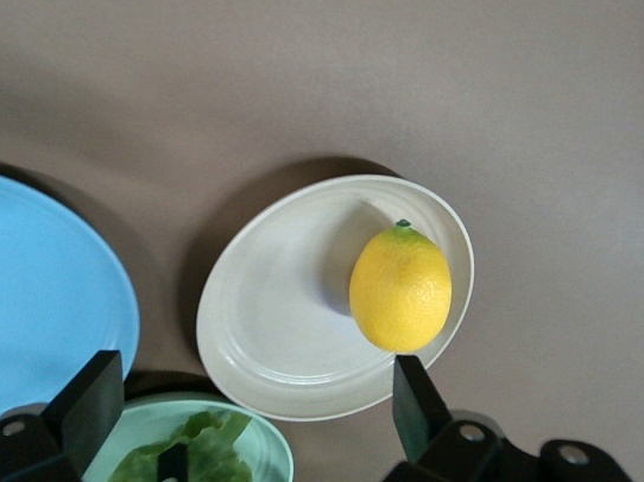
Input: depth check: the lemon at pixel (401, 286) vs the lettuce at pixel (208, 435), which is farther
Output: lettuce
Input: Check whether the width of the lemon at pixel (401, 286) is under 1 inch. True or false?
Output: False.
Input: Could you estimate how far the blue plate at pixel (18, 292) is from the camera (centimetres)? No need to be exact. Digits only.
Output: 27
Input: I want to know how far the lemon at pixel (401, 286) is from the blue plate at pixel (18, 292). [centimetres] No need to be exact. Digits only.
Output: 22
